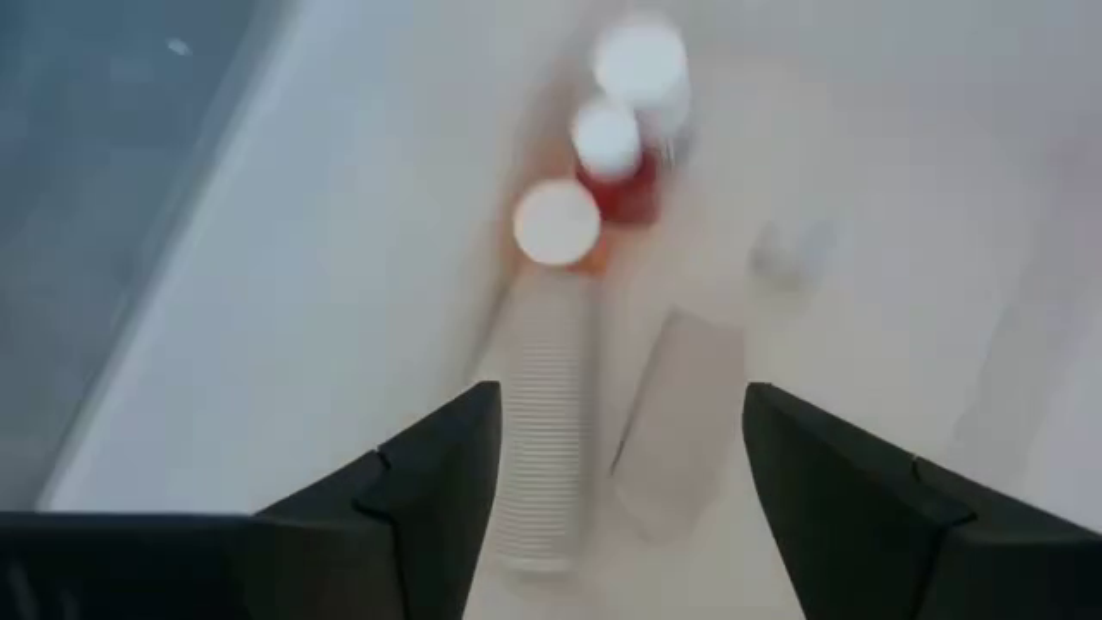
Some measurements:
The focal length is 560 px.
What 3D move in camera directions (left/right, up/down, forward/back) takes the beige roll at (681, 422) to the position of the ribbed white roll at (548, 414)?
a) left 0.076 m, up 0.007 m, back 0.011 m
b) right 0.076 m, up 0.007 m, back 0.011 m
a
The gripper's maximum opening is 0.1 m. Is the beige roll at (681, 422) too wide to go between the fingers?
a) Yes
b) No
b
